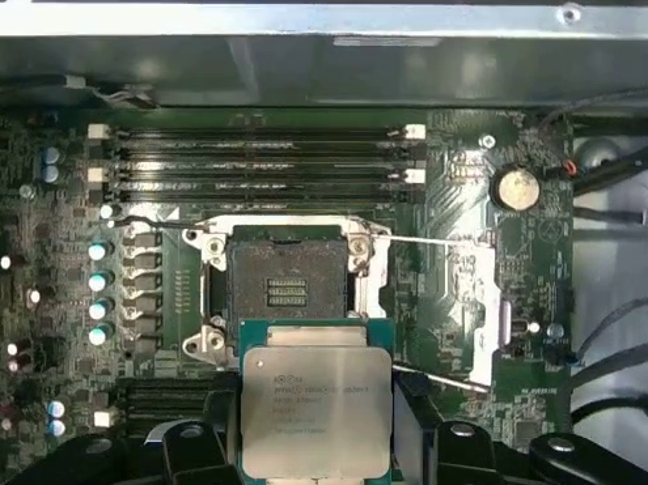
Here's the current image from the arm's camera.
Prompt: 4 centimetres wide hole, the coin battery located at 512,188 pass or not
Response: Yes

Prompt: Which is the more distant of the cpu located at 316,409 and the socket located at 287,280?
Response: The socket

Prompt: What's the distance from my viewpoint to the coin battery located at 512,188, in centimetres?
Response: Roughly 25.4 centimetres

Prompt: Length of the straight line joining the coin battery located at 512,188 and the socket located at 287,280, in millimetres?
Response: Roughly 119 millimetres

